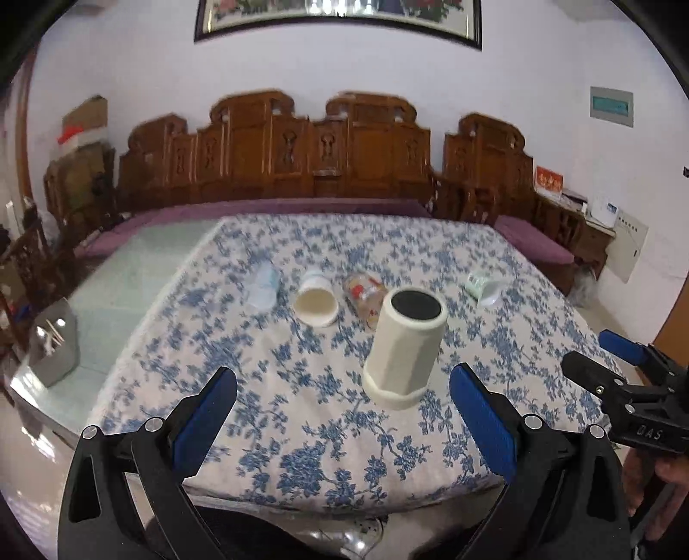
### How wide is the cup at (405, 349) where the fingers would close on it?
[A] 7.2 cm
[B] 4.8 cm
A

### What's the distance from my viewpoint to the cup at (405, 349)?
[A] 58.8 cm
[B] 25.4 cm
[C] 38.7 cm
B

